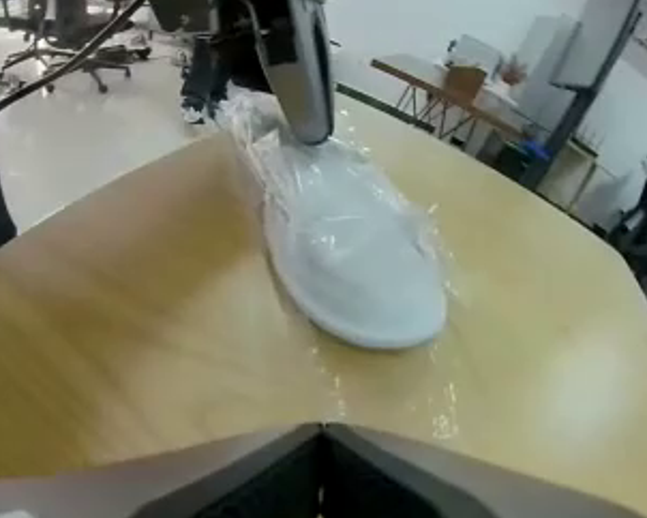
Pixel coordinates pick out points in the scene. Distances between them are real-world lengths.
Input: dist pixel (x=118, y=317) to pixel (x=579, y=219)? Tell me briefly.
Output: Approximately 12 ft.
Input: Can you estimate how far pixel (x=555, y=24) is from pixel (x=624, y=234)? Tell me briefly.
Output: Somewhere around 6 ft.
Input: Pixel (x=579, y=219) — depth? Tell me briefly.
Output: Looks like 9 ft.
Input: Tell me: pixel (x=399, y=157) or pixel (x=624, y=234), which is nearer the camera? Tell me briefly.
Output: It looks like pixel (x=399, y=157) is nearer.
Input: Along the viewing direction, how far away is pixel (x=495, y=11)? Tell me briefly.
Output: 7 ft from the camera.
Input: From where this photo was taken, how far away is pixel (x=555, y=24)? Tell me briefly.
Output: The camera is 6 ft from pixel (x=555, y=24).
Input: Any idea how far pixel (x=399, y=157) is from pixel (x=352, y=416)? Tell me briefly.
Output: Just about 1 ft.
